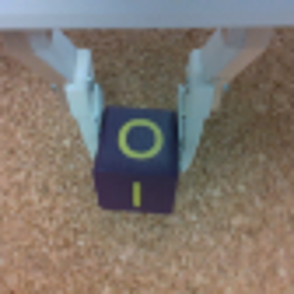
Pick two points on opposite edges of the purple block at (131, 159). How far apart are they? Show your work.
Physical size ≈ 3.5 cm
Edges: (96, 159), (176, 159)
Size in the image = 176 − 96 = 80 px
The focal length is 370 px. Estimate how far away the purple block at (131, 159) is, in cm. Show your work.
Distance from the camera = focal length × physical size ÷ size in the image = 370 × 3.5 ÷ 80 = 16.2 cm
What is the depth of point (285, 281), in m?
0.183
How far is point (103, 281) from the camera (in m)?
0.181
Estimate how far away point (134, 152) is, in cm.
16.2
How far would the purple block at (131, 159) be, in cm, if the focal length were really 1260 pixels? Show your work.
Distance from the camera = focal length × physical size ÷ size in the image = 1260 × 3.5 ÷ 80 = 55.1 cm
